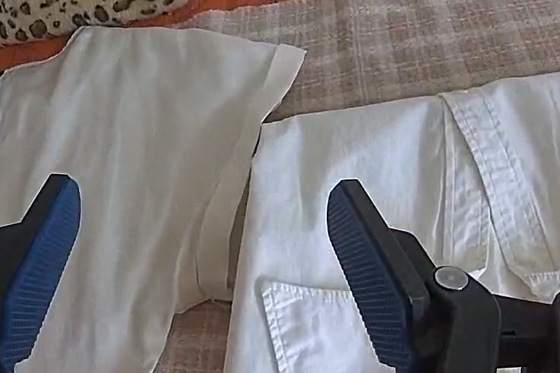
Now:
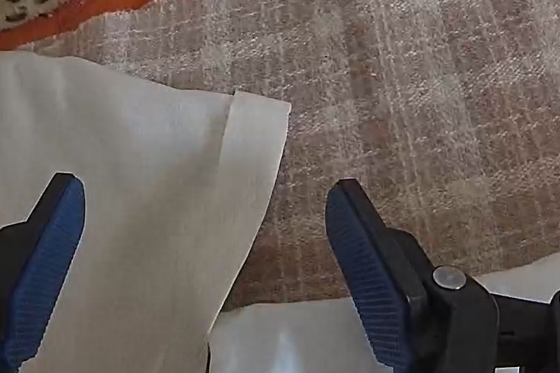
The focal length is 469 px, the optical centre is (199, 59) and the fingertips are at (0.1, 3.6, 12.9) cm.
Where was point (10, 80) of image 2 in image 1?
[147, 42]
